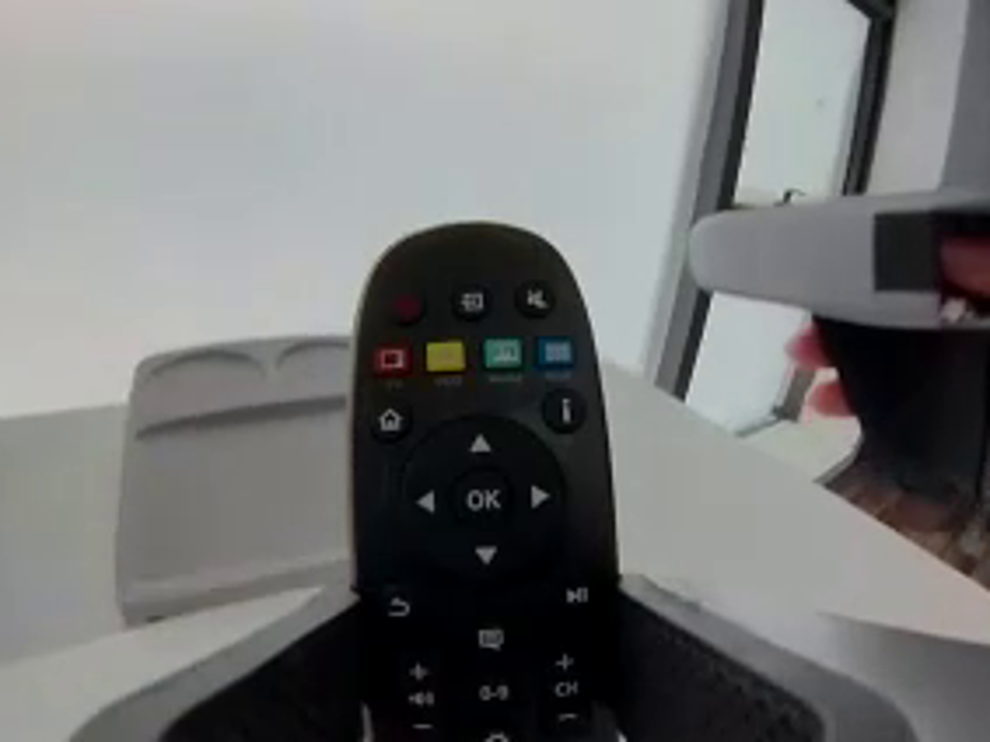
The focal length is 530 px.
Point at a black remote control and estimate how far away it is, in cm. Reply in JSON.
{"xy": [481, 425], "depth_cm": 9.2}
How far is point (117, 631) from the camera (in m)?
0.240
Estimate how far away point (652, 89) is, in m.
1.079
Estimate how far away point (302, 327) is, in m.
0.873
